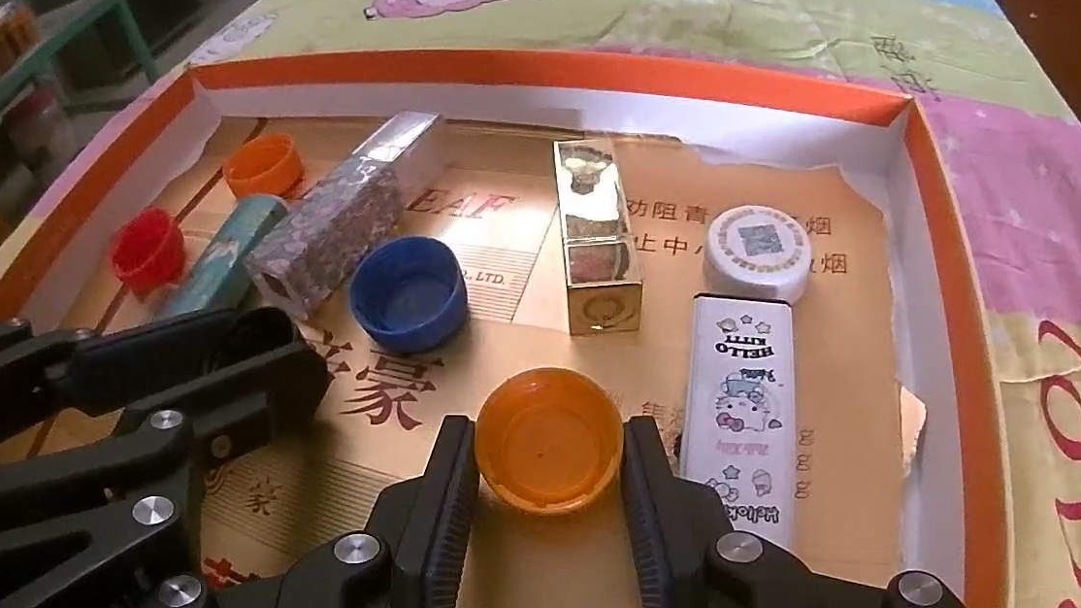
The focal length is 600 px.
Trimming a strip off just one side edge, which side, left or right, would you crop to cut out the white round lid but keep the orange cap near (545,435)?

Right.

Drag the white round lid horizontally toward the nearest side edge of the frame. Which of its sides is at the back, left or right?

Left.

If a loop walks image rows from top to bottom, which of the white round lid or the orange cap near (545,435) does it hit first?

The white round lid.

